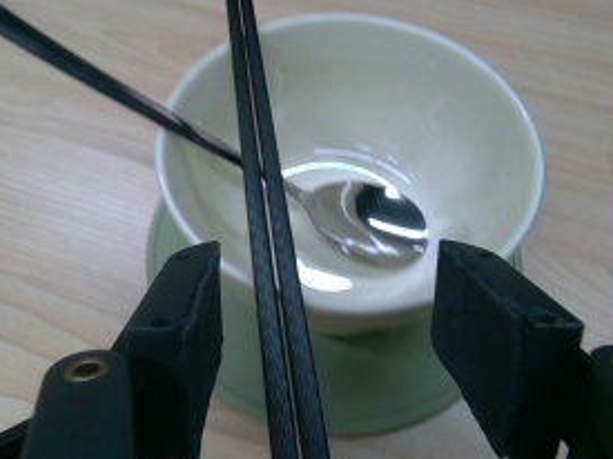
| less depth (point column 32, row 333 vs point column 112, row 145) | Point column 32, row 333 |
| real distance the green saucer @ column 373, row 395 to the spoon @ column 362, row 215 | 6.8 centimetres |
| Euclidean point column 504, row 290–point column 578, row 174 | 19.4 centimetres |
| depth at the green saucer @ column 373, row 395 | 17.8 centimetres |
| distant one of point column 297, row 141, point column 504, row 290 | Point column 297, row 141 |
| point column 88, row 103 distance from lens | 25.5 centimetres |
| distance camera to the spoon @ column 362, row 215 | 18.9 centimetres |
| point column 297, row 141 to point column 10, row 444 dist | 16.6 centimetres |
